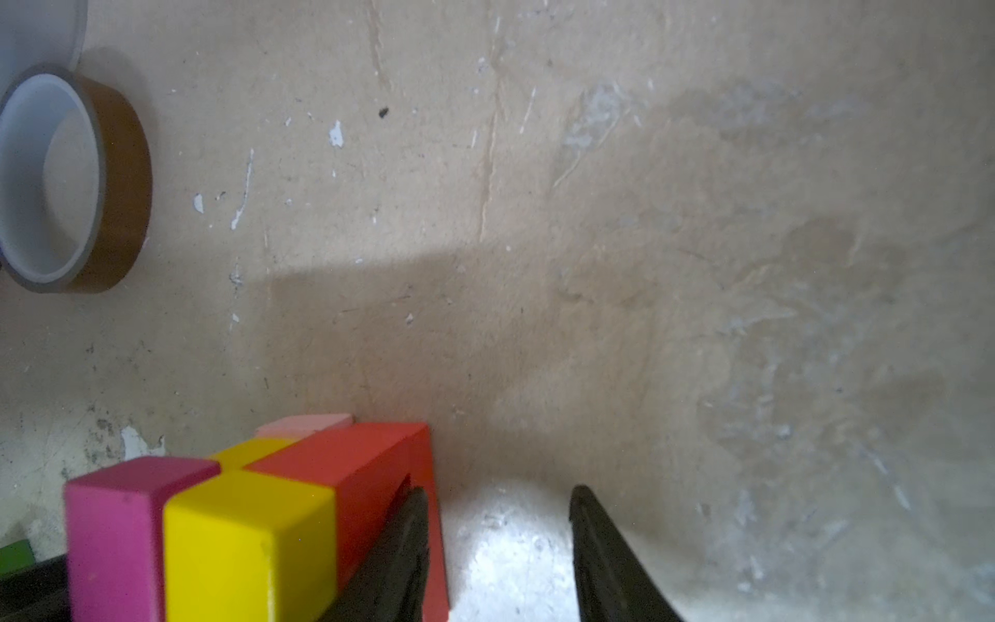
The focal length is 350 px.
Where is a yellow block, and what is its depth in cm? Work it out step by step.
Position in the image: (250, 525)
Edges: (163, 545), (335, 545)
Size in pixels = 335 - 163 = 172 px
Real size ≈ 3.2 cm
Distance = focal length * real size / size in pixels = 350 * 3.2 / 172 = 6.5 cm
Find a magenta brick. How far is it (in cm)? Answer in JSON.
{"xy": [115, 499], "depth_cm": 7.0}
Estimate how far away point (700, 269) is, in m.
0.09
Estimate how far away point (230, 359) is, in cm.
14.2
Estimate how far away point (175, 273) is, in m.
0.15
